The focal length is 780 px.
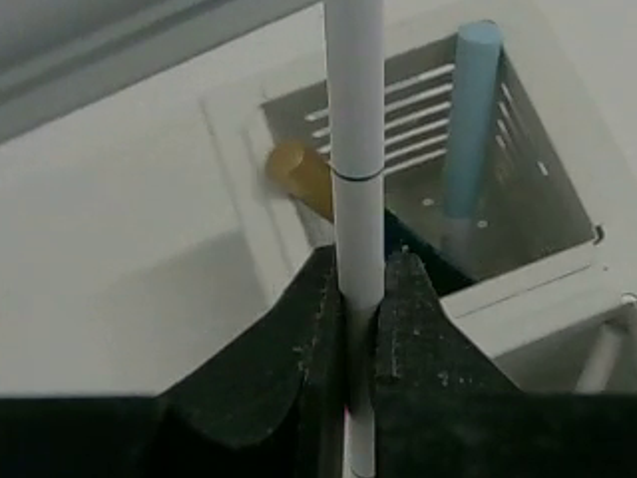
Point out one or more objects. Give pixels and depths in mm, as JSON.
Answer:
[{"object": "light blue stick", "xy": [468, 118], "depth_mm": 234}, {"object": "slotted organizer", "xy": [544, 212], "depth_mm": 237}, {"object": "white makeup stick", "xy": [347, 88], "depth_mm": 95}]

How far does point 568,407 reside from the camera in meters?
0.03

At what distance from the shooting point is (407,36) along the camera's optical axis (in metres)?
0.23

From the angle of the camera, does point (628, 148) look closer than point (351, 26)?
No

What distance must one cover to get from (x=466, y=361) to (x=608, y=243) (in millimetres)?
124

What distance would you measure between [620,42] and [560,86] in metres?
0.17

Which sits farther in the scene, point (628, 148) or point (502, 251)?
point (628, 148)

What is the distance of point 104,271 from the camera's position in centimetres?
36.6

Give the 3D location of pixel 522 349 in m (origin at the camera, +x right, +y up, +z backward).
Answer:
(0.052, -0.028, -0.196)

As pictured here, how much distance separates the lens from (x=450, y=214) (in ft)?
0.86

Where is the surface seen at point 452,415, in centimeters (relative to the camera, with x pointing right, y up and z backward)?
(0.6, -0.8, -3.5)

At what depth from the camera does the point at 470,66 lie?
0.22 metres

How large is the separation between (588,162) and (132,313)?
0.22 m

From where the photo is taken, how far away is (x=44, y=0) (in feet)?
1.36

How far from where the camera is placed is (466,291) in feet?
0.66

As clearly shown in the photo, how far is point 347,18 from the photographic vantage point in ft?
0.29

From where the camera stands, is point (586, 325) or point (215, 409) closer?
point (215, 409)
